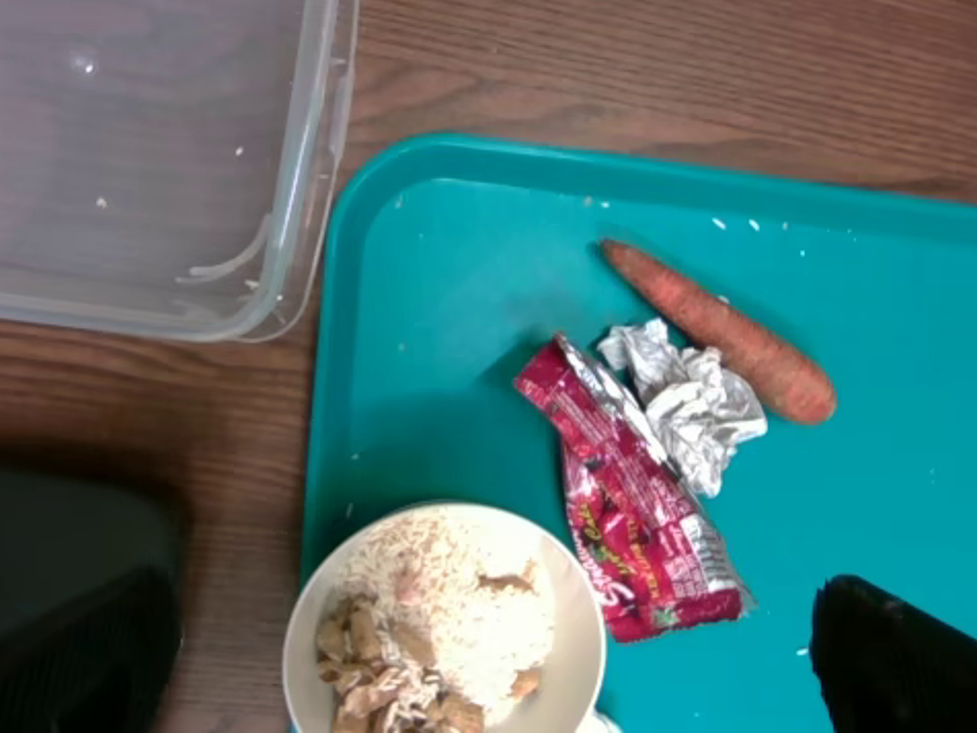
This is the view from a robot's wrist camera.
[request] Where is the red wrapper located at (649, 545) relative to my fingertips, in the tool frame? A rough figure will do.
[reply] right: 2 in, down: 4 in, forward: 6 in
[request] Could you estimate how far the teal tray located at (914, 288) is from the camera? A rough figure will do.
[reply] 13 in
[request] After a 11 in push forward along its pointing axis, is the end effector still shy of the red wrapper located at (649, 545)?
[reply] no
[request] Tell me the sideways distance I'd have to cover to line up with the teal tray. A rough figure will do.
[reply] right: 8 in
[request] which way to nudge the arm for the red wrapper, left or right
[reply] right
